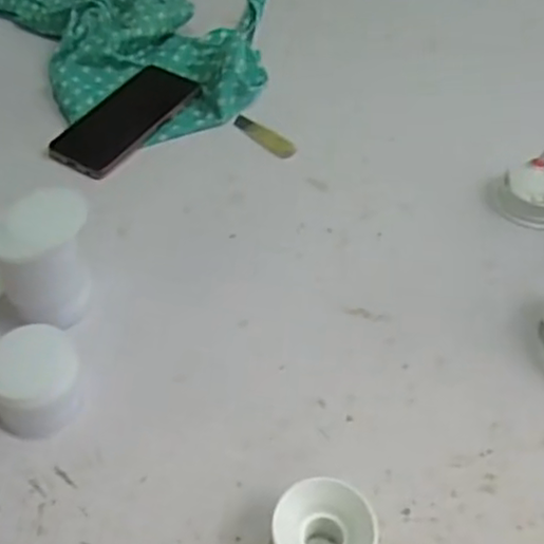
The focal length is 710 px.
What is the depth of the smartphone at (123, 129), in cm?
73.6
